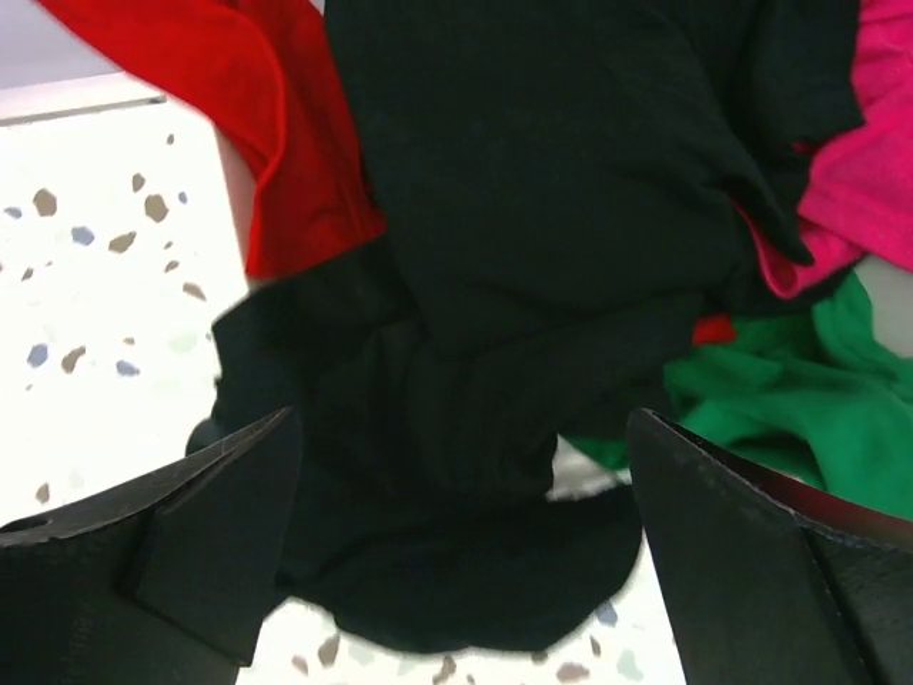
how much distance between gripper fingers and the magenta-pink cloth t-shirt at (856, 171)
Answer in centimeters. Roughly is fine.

26 cm.

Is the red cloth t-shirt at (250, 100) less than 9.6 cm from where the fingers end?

No.

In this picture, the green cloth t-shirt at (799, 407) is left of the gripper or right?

Right.

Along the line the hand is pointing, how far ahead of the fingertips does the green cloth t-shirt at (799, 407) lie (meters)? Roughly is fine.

0.05 m.

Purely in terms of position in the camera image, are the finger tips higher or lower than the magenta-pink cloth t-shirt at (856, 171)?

Lower.

